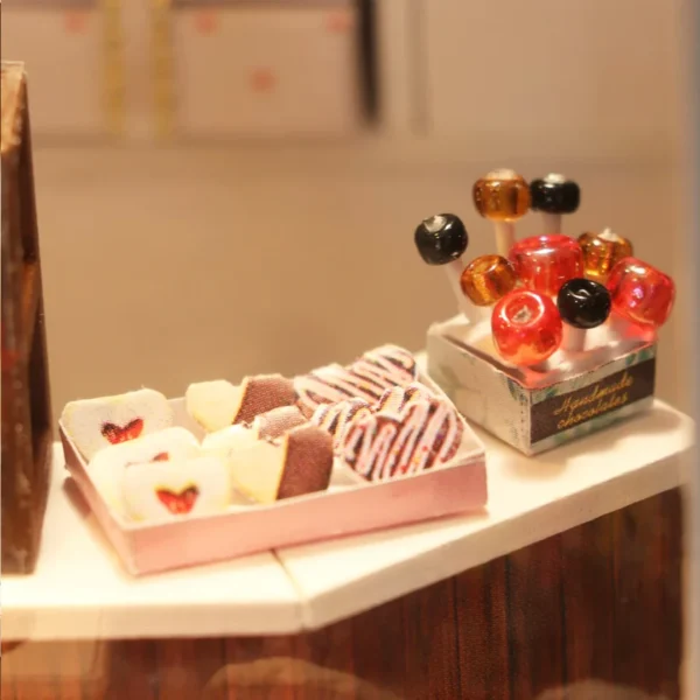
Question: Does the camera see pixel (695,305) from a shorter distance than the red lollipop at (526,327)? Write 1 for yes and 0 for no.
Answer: 1

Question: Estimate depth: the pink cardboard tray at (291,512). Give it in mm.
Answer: 76 millimeters.

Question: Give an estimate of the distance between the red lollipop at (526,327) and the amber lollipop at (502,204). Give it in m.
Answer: 0.009 meters.

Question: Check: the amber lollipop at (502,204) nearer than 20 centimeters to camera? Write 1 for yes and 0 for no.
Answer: 1

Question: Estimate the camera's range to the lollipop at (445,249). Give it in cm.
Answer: 8.6 centimeters.

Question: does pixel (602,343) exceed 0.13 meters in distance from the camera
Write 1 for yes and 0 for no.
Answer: 0

